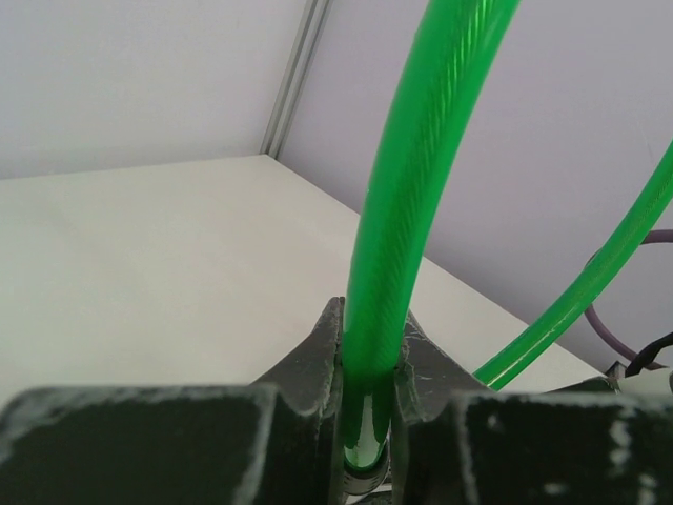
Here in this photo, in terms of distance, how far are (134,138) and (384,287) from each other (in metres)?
0.658

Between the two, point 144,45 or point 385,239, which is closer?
point 385,239

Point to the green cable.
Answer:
(404, 210)

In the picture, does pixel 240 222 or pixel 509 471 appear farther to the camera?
pixel 240 222

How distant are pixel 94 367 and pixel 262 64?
1.854 feet

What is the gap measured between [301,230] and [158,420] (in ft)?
2.100

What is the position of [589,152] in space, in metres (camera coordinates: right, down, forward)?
(0.368, -0.146, 0.624)

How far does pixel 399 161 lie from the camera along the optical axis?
6.8cm

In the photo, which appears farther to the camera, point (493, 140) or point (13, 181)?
point (493, 140)

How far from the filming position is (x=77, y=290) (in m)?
0.426

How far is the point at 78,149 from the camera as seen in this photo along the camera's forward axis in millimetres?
594

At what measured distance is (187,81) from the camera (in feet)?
2.182

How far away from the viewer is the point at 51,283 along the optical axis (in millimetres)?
424

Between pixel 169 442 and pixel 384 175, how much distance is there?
0.160 ft

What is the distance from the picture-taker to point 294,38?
786 millimetres

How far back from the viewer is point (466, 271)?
0.767 m

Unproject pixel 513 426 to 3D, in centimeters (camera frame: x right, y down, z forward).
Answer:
(1.3, 1.3, 3.2)

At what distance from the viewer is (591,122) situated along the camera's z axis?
0.613 meters
